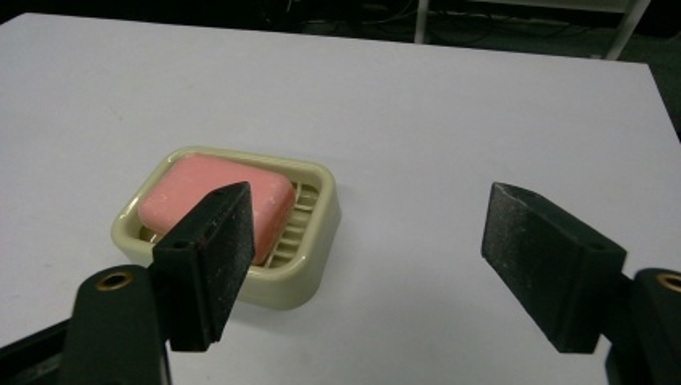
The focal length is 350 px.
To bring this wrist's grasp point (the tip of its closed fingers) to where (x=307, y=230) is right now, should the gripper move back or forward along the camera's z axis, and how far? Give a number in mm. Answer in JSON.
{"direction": "forward", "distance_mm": 77}

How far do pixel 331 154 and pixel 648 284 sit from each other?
223 millimetres

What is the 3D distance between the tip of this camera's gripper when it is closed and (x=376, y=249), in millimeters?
108

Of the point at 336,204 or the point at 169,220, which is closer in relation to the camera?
the point at 169,220

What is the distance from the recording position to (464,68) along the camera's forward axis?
333mm

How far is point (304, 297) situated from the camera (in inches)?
7.57

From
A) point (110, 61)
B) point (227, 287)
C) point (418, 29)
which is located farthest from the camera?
point (418, 29)

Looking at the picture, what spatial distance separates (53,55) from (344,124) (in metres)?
0.376

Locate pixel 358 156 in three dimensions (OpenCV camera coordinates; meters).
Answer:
(0.015, -0.027, 0.269)

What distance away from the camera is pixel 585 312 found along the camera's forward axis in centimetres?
7.0

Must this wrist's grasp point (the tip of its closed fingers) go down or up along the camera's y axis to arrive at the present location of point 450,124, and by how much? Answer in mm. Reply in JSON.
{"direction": "up", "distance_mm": 62}

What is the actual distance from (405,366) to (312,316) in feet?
0.179

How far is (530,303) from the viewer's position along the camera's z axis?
0.271 feet

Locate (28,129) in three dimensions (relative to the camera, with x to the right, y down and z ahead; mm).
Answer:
(-291, -59, 324)

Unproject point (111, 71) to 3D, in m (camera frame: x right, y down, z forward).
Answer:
(-0.249, -0.132, 0.378)

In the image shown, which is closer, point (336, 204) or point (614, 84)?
point (336, 204)

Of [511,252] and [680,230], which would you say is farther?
[680,230]

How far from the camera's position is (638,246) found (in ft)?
0.672

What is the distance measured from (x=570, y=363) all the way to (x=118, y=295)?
19.6 cm

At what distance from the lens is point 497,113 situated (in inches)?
11.40

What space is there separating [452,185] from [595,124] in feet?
0.445

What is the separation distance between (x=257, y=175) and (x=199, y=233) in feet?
0.423

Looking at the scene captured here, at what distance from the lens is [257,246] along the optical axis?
181 mm

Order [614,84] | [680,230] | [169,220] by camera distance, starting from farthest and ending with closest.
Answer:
[614,84], [680,230], [169,220]

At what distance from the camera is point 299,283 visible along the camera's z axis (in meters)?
0.182

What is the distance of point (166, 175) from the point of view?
206 millimetres

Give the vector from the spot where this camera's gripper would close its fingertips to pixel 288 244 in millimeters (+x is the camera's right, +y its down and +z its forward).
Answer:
(-39, 24, 91)
